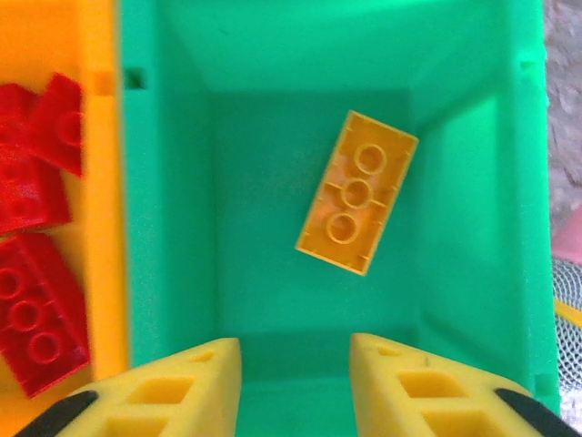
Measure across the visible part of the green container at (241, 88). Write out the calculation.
Real size ≈ 12.2 cm
Edge pixels: (127, 220), (547, 210)
Size in the image = √((547 - 127)² + (220 - 210)²) = 420 px
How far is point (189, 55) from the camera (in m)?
0.135
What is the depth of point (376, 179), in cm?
15.5
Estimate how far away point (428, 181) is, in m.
0.161
